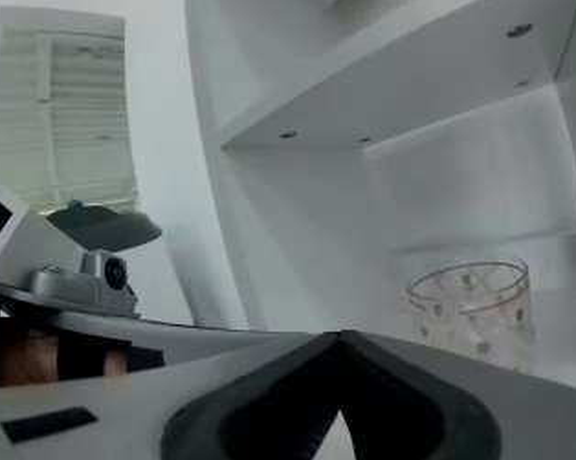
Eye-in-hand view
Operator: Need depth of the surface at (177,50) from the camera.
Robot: 865mm
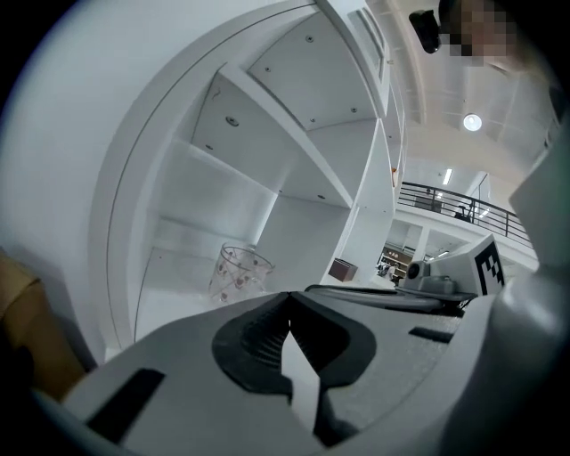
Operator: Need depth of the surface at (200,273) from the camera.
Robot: 242mm
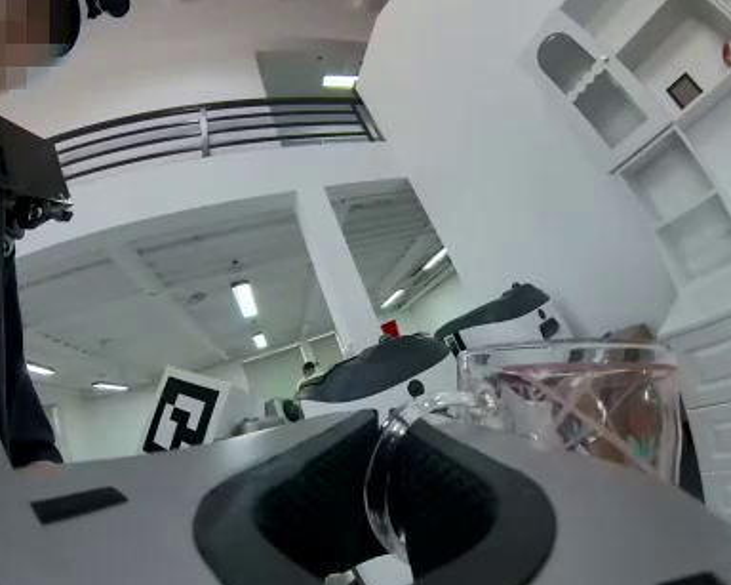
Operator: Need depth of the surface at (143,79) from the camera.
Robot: 2417mm
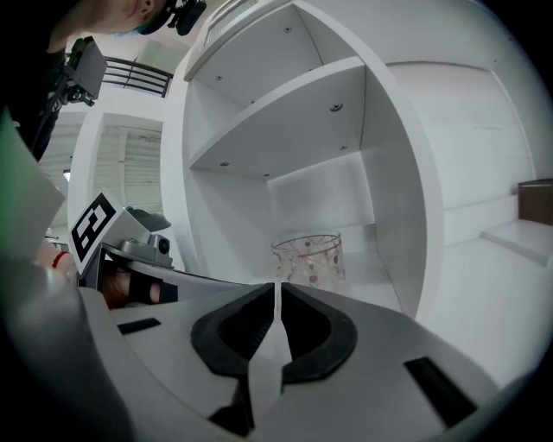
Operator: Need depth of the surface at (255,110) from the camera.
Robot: 108mm
